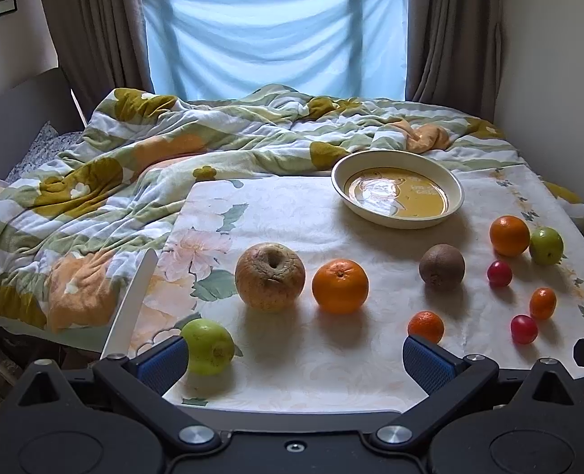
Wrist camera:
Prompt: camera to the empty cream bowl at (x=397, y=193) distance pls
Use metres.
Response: Roughly 0.490 metres

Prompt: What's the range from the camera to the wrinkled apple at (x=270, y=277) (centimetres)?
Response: Roughly 30.7 centimetres

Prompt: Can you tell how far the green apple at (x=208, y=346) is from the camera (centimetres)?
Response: Roughly 27.0 centimetres

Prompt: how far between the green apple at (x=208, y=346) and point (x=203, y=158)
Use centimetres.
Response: Roughly 73.5 centimetres

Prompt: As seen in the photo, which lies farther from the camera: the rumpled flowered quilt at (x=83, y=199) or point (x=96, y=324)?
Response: The rumpled flowered quilt at (x=83, y=199)

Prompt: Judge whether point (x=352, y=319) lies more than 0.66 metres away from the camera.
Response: No

